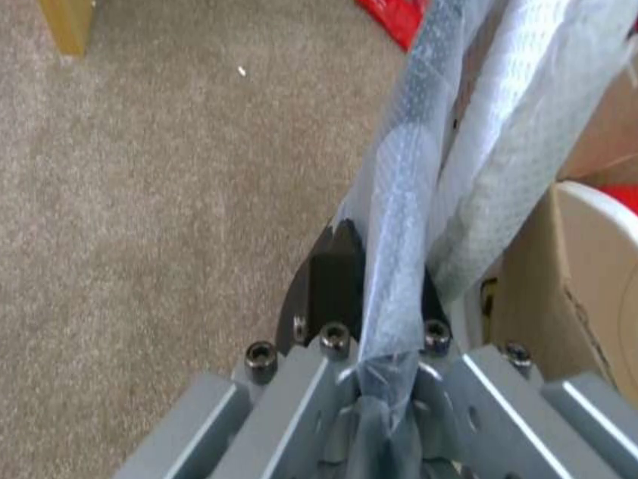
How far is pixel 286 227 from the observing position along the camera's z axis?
0.411 m

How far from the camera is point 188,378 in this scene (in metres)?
0.341

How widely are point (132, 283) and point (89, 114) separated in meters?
0.168

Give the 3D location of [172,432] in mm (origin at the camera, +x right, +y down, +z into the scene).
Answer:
(-29, 28, 72)

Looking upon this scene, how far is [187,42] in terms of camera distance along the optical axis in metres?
0.479

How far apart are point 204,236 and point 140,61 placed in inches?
7.83

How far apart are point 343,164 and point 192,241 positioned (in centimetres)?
18.9

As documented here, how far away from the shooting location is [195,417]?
7.5cm

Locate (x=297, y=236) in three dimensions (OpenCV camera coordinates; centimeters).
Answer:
(-2.4, -0.3, 41.0)

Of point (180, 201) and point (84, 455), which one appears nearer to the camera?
point (84, 455)

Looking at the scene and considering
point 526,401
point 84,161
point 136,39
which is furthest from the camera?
point 136,39

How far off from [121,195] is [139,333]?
117 mm

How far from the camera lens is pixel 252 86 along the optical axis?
0.472 metres

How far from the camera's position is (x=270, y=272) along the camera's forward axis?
390 mm

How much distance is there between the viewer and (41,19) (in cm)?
45.1

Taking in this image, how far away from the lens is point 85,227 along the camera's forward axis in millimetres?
373

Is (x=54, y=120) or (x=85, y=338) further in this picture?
(x=54, y=120)

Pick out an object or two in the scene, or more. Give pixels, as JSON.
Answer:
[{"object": "liner", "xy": [405, 223]}]
